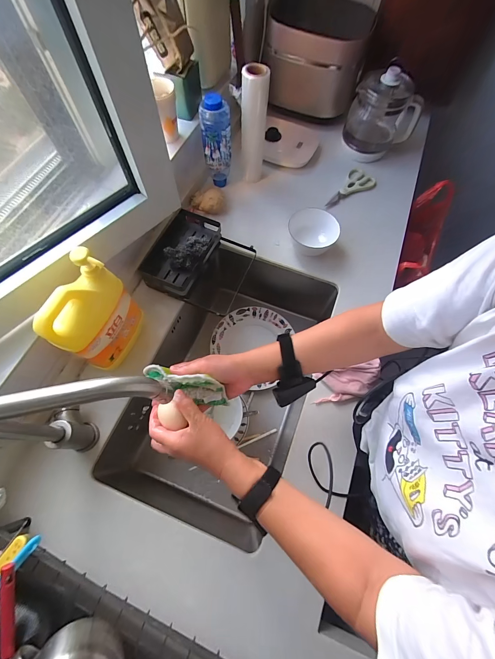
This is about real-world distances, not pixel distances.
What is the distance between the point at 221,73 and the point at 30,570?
117.1 cm

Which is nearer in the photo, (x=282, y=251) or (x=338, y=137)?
(x=282, y=251)

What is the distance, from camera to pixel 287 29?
2.367ft

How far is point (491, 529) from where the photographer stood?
0.21 m

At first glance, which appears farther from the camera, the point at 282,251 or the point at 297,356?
the point at 282,251

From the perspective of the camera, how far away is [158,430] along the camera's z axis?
40.1 cm

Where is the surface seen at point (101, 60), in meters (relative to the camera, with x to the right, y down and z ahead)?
(-0.181, -0.333, 0.342)

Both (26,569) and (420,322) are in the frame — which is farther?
(26,569)

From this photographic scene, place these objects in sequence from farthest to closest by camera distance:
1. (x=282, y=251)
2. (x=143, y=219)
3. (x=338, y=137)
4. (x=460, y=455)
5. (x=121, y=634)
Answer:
(x=338, y=137), (x=282, y=251), (x=143, y=219), (x=121, y=634), (x=460, y=455)

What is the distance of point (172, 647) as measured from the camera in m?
0.38

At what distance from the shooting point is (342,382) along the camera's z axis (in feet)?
1.91

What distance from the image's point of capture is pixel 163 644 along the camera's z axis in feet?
1.26

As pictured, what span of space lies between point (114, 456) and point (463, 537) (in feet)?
2.11

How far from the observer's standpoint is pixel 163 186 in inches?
21.40

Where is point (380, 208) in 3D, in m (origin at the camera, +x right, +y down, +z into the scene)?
(0.399, -0.363, 0.830)

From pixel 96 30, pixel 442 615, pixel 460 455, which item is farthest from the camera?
pixel 96 30

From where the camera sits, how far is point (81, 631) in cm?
35.7

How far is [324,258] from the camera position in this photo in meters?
0.71

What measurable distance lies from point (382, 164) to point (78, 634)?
1.25 m

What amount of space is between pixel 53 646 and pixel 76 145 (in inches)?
33.89

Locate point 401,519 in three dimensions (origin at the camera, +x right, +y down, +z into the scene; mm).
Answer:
(175, 216, 314)

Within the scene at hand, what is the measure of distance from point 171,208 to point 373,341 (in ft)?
1.57

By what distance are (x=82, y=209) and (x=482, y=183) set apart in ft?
4.85
